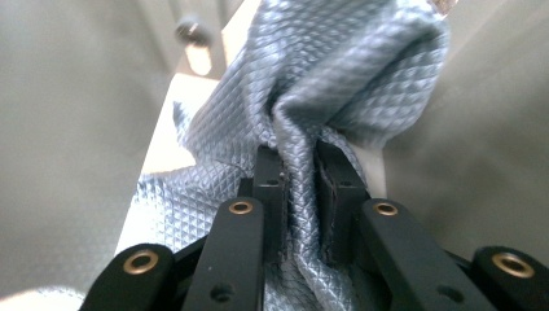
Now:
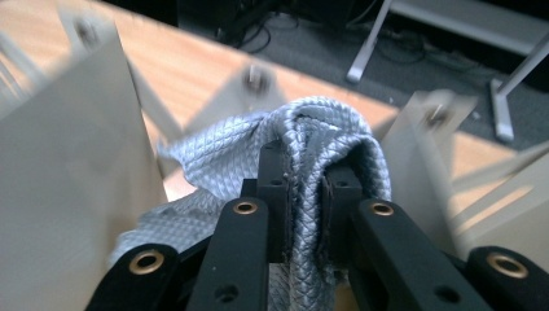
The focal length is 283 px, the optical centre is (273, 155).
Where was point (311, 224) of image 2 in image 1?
moved
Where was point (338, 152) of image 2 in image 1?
moved
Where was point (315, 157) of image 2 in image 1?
moved
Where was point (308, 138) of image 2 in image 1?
moved
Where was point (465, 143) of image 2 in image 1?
out of view
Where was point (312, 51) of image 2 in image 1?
out of view
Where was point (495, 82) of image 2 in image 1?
out of view
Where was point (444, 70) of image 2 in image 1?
out of view
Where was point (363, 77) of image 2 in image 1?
out of view
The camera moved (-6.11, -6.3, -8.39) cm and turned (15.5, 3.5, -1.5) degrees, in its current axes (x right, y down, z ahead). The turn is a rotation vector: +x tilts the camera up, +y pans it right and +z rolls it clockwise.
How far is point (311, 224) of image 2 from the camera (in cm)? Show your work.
Same point in image 1: it moved, so can't triangulate
Depth ~ 8.4 cm
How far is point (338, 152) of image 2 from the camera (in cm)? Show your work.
Same point in image 1: it moved, so can't triangulate
Depth ~ 8.9 cm
